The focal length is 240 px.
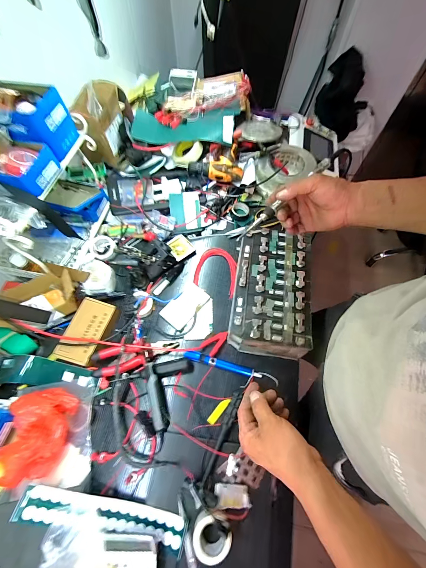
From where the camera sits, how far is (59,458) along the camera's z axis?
49.0 cm

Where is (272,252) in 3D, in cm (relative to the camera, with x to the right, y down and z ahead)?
(15.3, -8.0, 62.1)

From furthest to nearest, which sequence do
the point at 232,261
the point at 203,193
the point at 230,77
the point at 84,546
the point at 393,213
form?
the point at 230,77
the point at 203,193
the point at 232,261
the point at 84,546
the point at 393,213

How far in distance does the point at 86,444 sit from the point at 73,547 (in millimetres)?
146

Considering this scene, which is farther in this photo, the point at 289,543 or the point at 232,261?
the point at 232,261

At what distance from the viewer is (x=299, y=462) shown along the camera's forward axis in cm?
29.0

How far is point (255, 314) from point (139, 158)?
0.704 meters

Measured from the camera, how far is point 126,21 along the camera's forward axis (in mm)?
1095

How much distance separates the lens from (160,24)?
1139 mm

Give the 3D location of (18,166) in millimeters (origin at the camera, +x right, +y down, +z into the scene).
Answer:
(-366, -221, 478)

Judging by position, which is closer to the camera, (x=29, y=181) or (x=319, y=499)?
(x=319, y=499)

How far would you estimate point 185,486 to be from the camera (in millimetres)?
455

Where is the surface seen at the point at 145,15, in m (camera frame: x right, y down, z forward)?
(-0.292, -1.163, 1.089)

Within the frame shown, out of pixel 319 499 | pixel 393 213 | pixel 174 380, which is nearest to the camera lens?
pixel 319 499

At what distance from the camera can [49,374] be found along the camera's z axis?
597mm

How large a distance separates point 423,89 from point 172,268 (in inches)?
72.59

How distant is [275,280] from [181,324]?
260mm

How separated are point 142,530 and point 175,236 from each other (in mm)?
664

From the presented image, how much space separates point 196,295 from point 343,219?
0.388 m

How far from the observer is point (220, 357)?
1.950 ft

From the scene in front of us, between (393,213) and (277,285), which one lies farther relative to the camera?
(277,285)

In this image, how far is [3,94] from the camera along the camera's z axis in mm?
470

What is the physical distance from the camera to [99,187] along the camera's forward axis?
0.733 meters
